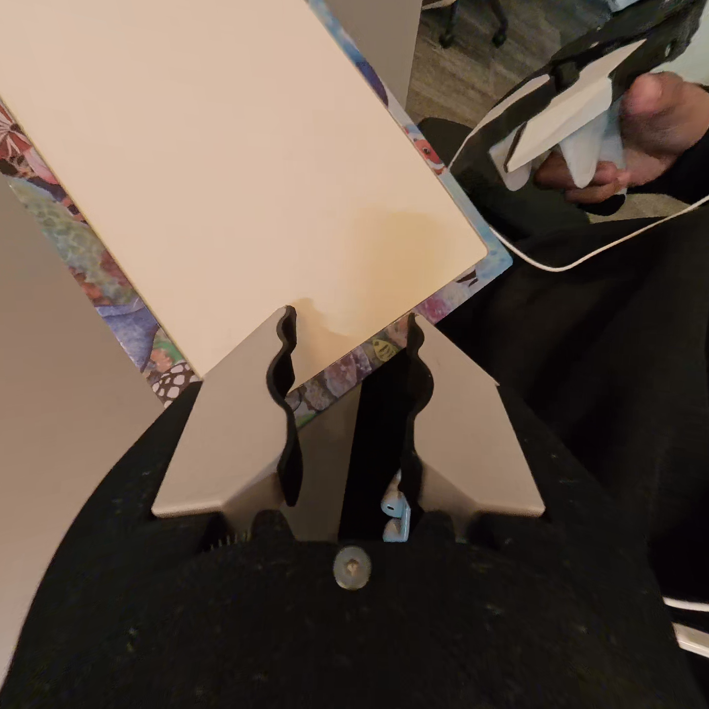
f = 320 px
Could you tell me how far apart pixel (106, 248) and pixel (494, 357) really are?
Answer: 7.5 inches
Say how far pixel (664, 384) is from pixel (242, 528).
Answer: 6.7 inches
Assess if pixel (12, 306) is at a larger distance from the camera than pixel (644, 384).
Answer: Nope
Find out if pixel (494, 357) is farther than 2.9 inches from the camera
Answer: Yep
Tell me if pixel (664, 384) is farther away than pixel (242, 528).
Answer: Yep
